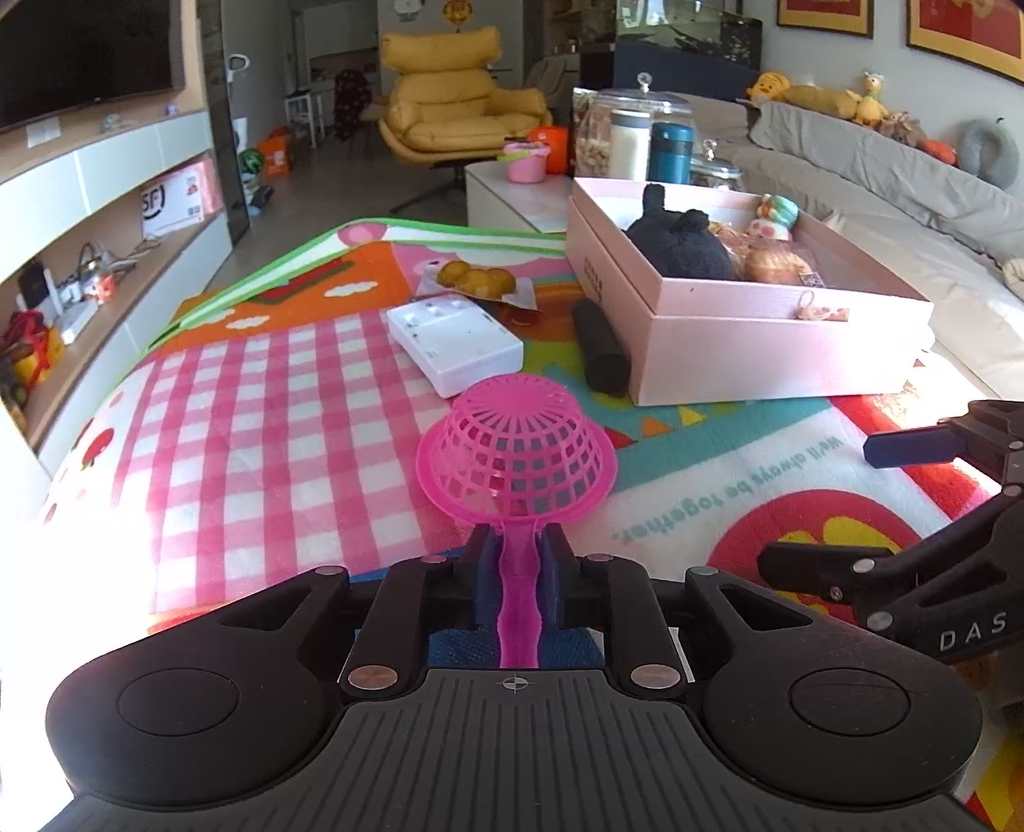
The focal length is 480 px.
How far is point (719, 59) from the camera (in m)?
1.862
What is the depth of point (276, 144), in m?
3.260
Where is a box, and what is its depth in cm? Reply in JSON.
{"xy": [695, 339], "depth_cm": 20.5}
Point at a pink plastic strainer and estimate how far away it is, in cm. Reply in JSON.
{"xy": [517, 460], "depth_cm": 15.3}
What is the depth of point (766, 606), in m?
0.074
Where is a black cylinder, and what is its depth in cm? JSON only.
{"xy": [606, 374], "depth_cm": 23.2}
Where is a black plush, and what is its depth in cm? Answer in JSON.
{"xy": [677, 244], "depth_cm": 23.5}
